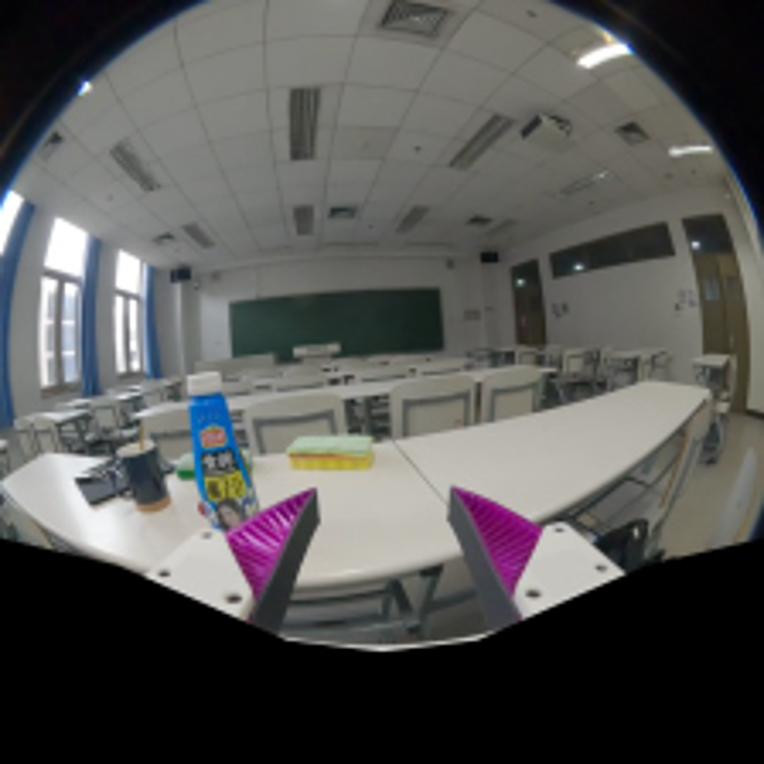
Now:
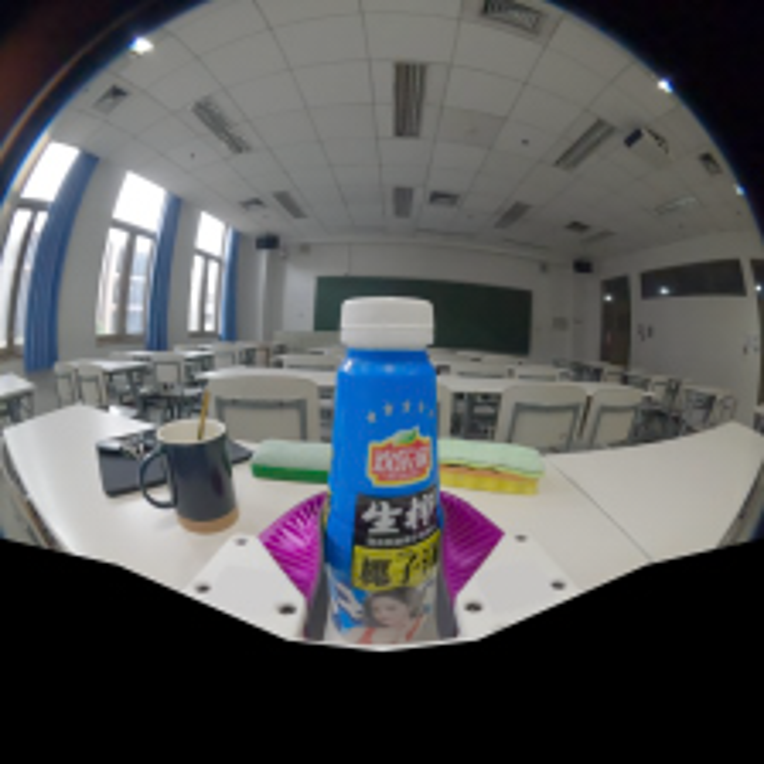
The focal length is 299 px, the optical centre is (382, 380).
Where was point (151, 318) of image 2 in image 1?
[84, 364]
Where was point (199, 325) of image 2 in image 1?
[126, 366]
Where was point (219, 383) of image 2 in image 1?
[152, 420]
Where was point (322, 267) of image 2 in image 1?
[233, 293]
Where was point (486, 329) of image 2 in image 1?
[397, 331]
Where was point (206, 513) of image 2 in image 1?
[151, 499]
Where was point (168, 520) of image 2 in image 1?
[130, 509]
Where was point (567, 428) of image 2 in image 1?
[461, 414]
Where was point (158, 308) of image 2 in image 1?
[89, 354]
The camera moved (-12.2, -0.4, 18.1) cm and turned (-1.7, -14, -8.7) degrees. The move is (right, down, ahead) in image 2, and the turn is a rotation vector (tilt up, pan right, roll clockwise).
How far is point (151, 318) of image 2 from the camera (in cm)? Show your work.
Match in image 1: (84, 364)
Lens distortion: too large to triangulate
Depth ≈ 318.7 cm
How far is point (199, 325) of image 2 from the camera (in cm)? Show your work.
Match in image 1: (126, 366)
Lens distortion: too large to triangulate
Depth ≈ 457.2 cm
